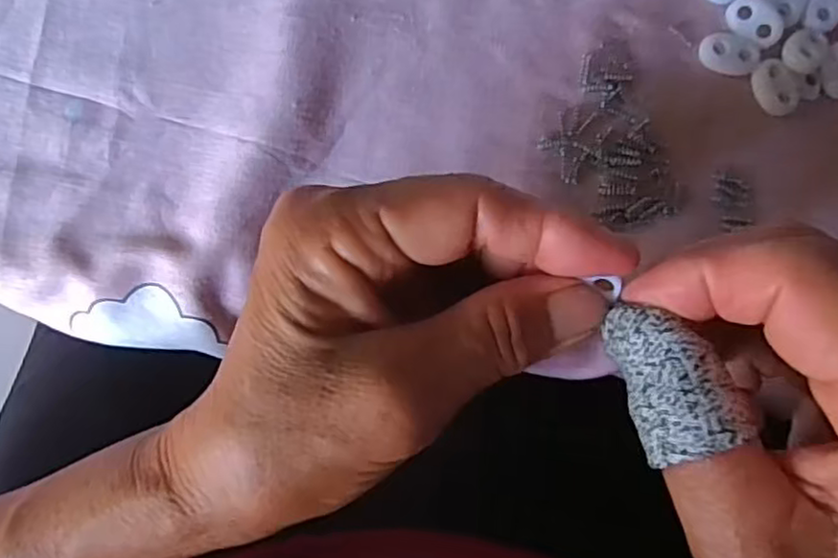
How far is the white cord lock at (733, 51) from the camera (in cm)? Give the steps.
Endpoints: (697, 54), (760, 54)
Real span ~ 2.5 cm
Span in pixels = 760 - 697 = 63 px
Focal length ~ 670 px
Depth = focal length * real span / span in pixels = 670 * 2.5 / 63 = 26.6 cm
